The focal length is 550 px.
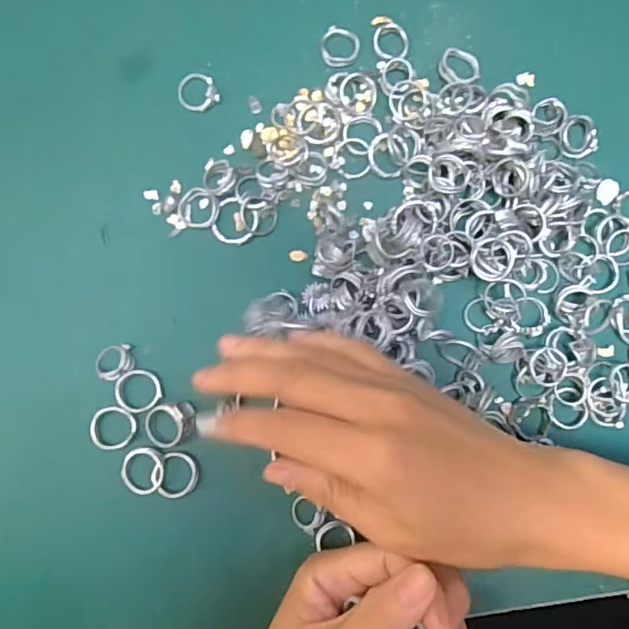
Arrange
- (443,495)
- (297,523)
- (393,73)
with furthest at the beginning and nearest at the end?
(393,73) → (297,523) → (443,495)

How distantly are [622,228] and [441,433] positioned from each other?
0.574ft

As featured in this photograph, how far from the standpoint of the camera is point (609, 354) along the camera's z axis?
0.934ft

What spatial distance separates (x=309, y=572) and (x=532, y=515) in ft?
0.319

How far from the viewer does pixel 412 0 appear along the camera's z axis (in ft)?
1.049

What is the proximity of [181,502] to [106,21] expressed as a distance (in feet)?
0.862

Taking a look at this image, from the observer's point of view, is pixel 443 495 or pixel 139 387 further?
pixel 139 387

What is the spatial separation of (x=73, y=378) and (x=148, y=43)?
0.615 feet

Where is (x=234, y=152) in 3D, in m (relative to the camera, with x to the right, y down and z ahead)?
(-0.042, -0.088, 0.310)

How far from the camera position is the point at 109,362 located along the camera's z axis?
0.299m

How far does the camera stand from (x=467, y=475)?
0.197 m

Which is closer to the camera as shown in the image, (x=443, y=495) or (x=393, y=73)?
(x=443, y=495)

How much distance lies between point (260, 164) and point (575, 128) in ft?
0.581

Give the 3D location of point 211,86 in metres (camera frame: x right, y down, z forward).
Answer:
(-0.054, -0.123, 0.310)

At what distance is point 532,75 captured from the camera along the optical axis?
1.011 feet

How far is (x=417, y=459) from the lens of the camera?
19.3 centimetres

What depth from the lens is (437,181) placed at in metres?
0.284

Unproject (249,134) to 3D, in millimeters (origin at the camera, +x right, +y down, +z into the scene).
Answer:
(-34, -98, 310)

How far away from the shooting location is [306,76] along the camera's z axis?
315mm

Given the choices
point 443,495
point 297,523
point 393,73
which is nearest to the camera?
point 443,495

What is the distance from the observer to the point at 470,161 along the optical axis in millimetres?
289

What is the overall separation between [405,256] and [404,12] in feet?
0.484

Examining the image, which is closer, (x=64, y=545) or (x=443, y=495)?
(x=443, y=495)
